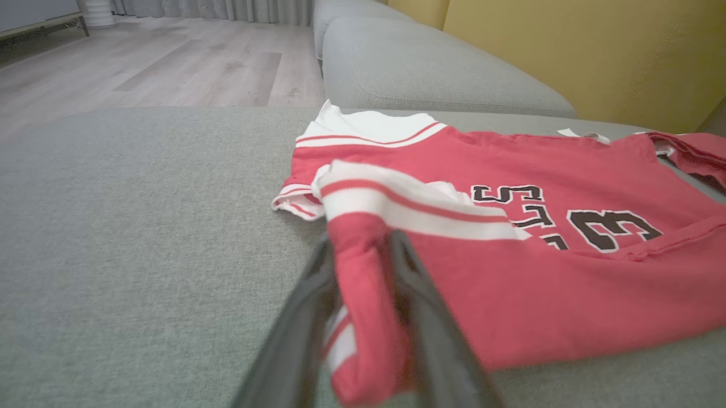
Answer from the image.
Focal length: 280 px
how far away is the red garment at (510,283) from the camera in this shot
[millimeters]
142 millimeters
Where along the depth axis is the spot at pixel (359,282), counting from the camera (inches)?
3.1 inches
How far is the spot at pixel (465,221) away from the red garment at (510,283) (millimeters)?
41 millimeters
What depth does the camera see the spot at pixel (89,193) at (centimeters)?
19.5 centimeters
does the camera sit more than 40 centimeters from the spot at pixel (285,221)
no
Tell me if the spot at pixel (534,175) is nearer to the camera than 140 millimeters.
no
